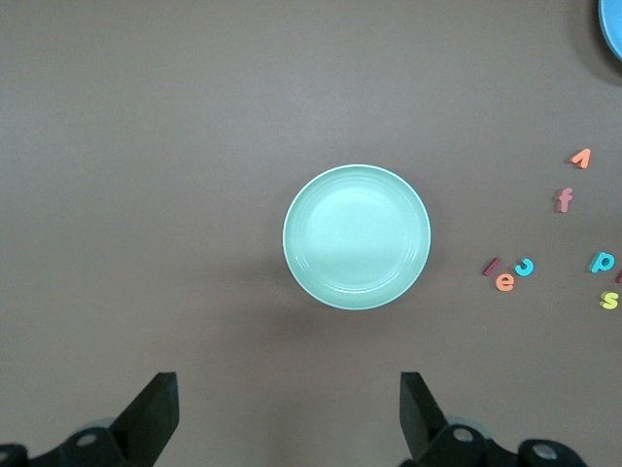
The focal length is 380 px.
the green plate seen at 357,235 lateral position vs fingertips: right: 6.9 cm
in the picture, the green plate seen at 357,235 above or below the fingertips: above
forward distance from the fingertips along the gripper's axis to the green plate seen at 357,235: 36.1 cm
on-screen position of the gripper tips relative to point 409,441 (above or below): above
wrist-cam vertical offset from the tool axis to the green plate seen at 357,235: up: 3.3 cm
